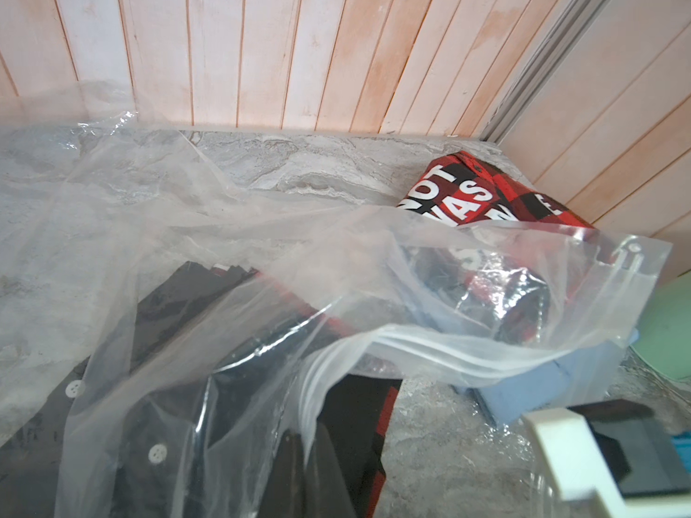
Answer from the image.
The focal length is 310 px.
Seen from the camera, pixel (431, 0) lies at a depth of 0.486 m.
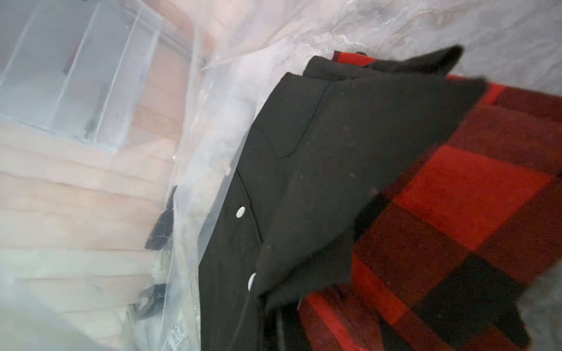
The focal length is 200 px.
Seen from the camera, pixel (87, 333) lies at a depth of 0.494 m.
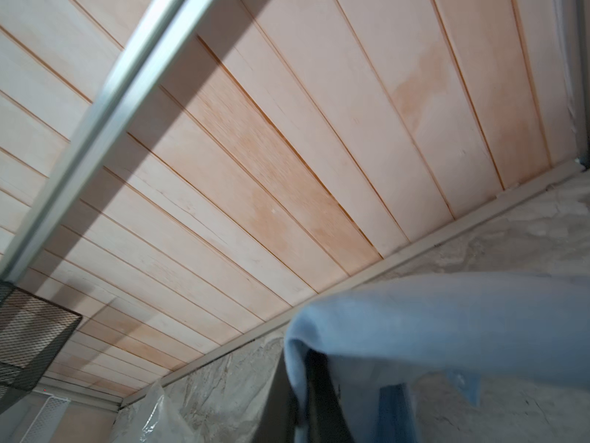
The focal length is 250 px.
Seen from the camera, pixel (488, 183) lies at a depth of 0.310 m.
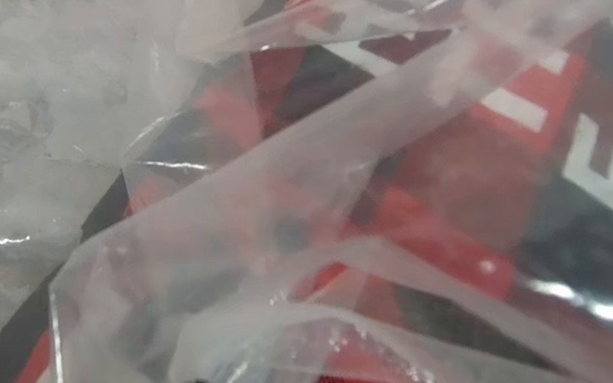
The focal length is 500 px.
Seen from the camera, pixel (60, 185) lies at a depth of 0.172 m.
